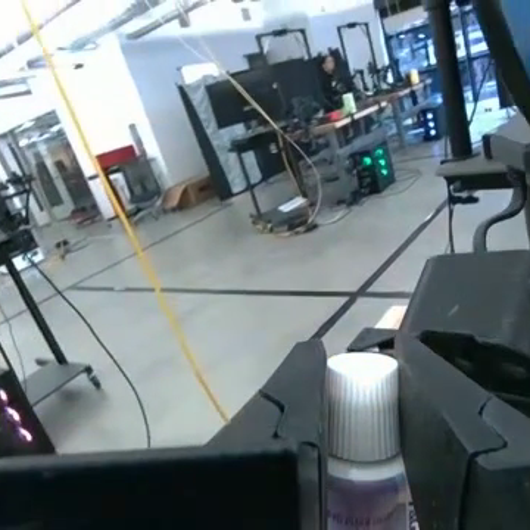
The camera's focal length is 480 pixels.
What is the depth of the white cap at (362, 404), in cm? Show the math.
Real size ≈ 2.1 cm
Endpoints: (362, 353), (364, 461)
Apparent size = sqrt((364 - 362)^2 + (461 - 353)^2) = 108 px
Depth = focal length * real size / apparent size = 480 * 2.1 / 108 = 9.3 cm
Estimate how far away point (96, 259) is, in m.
5.701
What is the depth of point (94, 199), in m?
6.325
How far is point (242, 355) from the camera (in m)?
2.720
